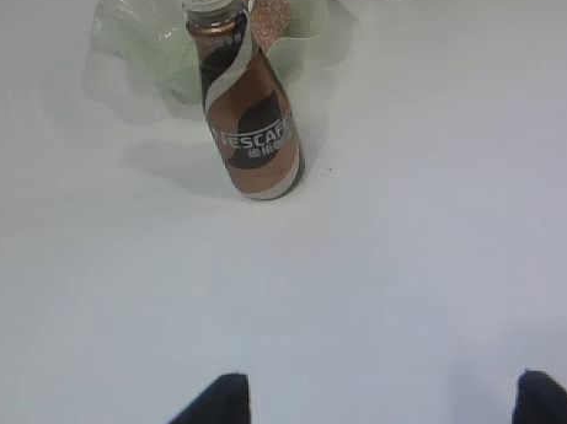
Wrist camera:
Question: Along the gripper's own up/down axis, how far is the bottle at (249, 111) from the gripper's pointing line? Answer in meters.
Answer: Up: 0.021 m.

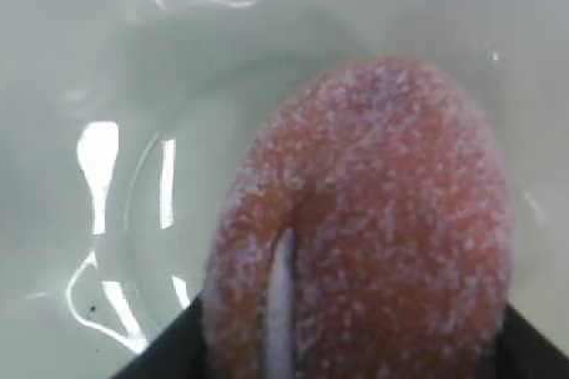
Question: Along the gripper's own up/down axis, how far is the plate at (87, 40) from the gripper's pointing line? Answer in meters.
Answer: Up: 0.051 m.

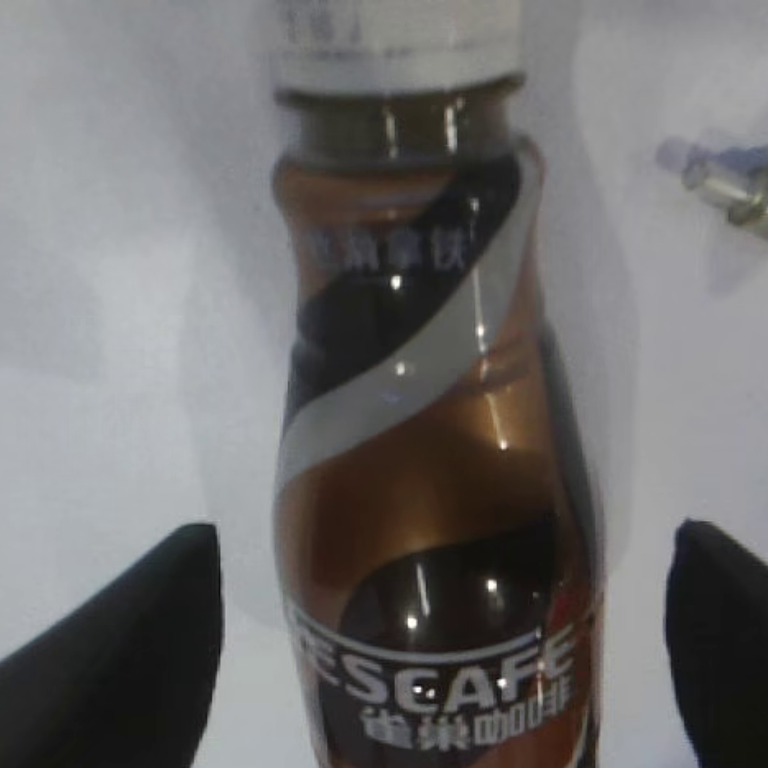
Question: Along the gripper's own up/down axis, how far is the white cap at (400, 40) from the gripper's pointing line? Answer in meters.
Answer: Up: 0.074 m.

